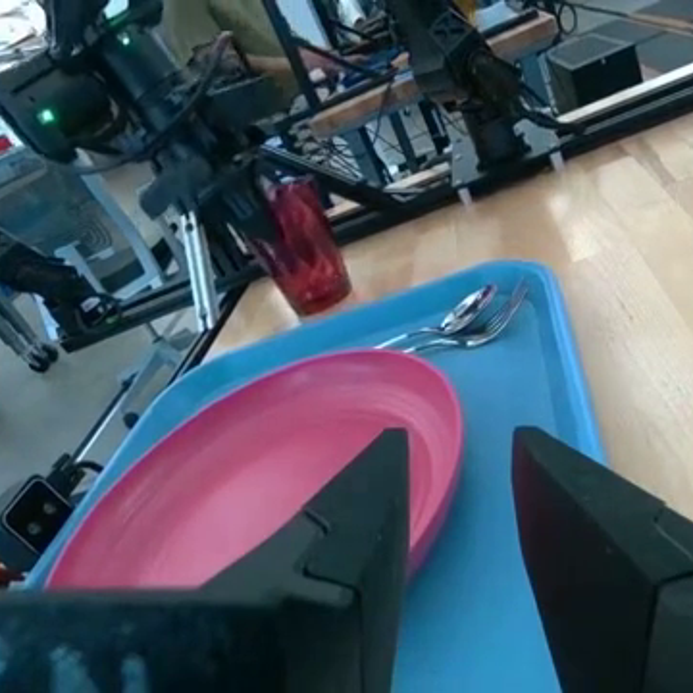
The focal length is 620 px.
Q: How far should I advance the hand so its fingertips are level with the plate at (241, 464)?
A: Roughly 269 mm ahead of the tips.
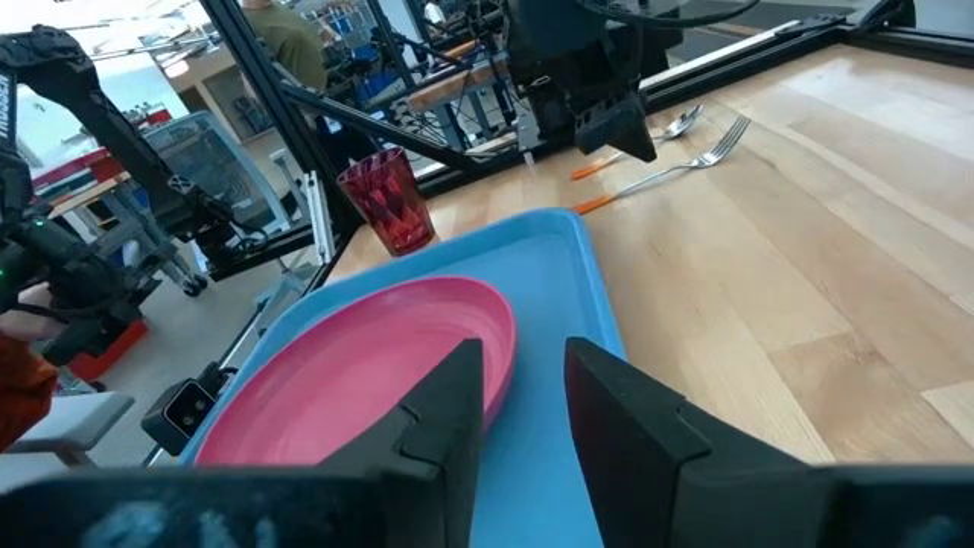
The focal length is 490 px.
Q: How far should I advance the hand so its fingertips are level with the plate at (343, 373)?
A: Roughly 267 mm ahead of the tips.
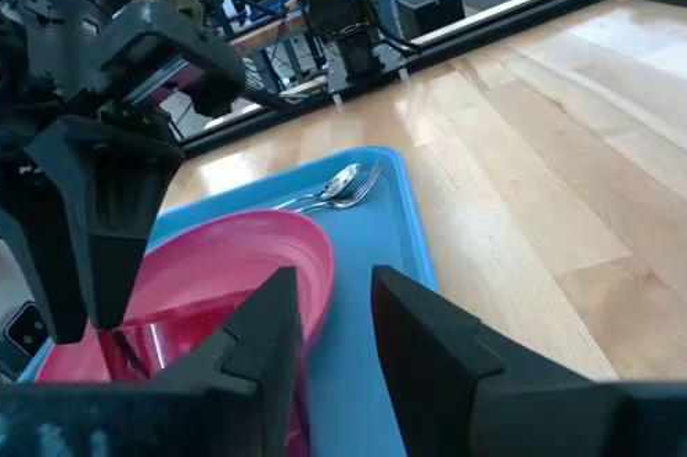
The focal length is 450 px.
Q: How far should I advance the hand so its fingertips are level with the spoon at (333, 187)?
A: Roughly 352 mm ahead of the tips.
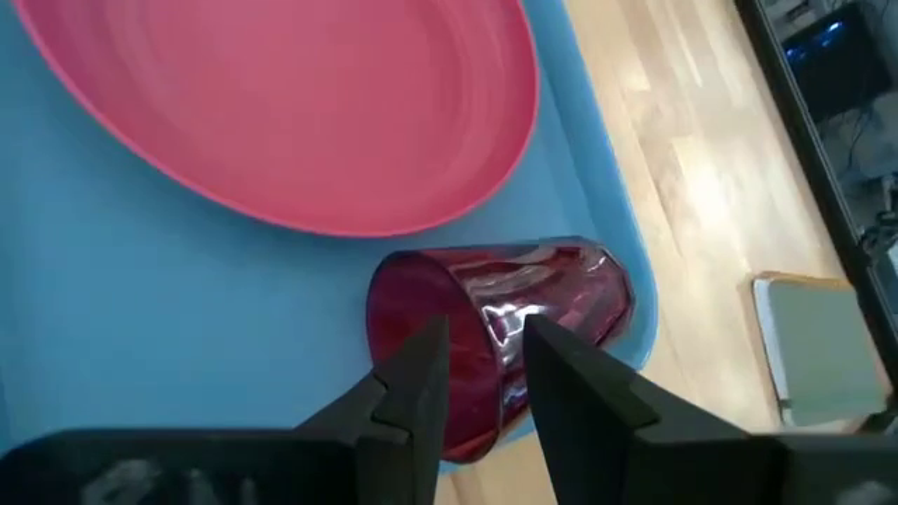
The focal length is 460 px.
Q: How far should I advance the hand so its fingertips are level with the plate at (334, 112)?
A: Roughly 165 mm ahead of the tips.
